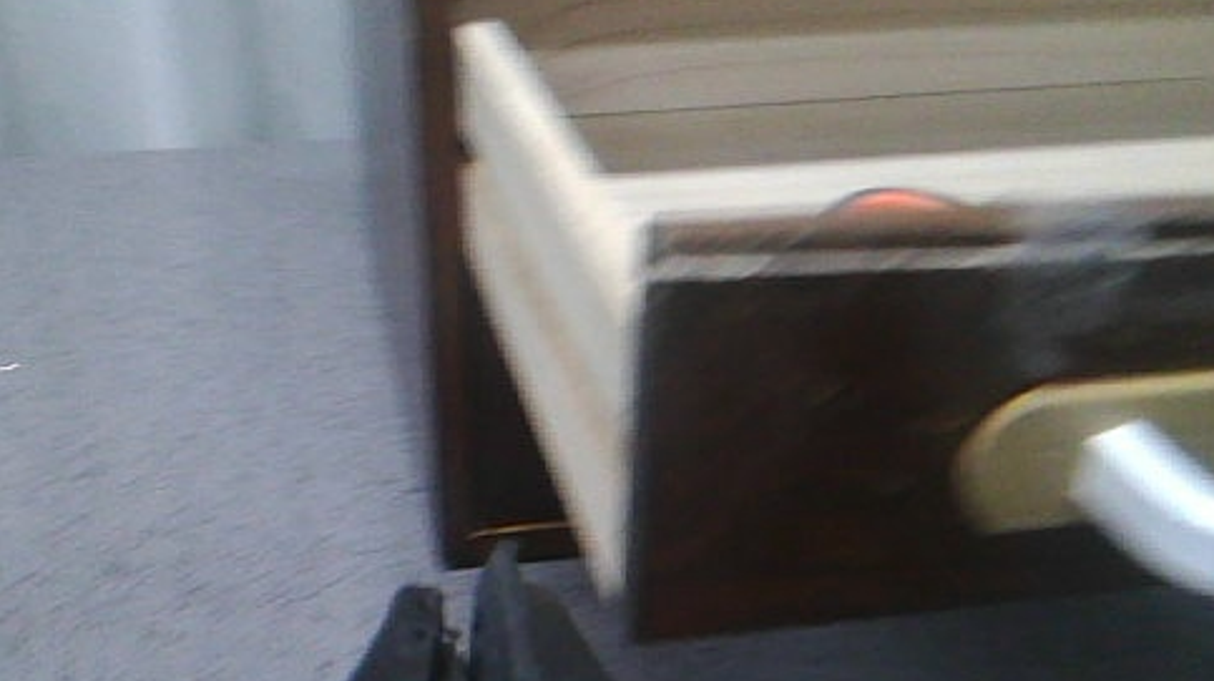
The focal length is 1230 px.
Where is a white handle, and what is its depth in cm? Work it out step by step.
Position in the image: (1185, 523)
Opposite edges: (1151, 570), (1211, 477)
Apparent span = √((1211 − 1151)² + (570 − 477)²) = 111 px
Real span ≈ 1.7 cm
Distance from the camera = focal length × real span ÷ apparent span = 1230 × 1.7 ÷ 111 = 18.8 cm
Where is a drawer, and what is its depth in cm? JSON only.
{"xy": [742, 325], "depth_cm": 18.0}
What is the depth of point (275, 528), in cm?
42.0
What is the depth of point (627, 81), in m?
0.397
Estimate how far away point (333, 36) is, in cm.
74.7
